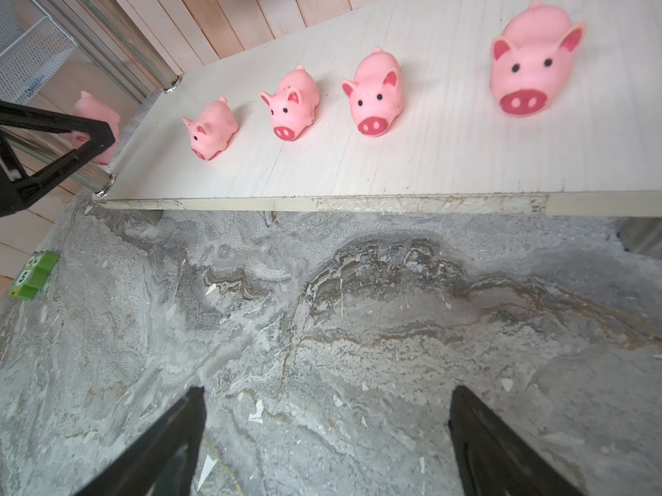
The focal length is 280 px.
Figure out the distance from the fingertips to the figurine at (292, 104).
a: 9 cm
b: 17 cm
c: 35 cm
d: 71 cm
b

After a 6 cm push forward along its pointing axis, is the end effector still shy of the pig at (532, 52)?
a: Yes
b: No
a

Quick one: lateral offset from the jaws to the pig at (532, 52)?
a: 9 cm to the left
b: 9 cm to the right
b

From what the wrist cam shows, up or down to be dead-on the pig at (532, 52)?
a: down
b: up
b

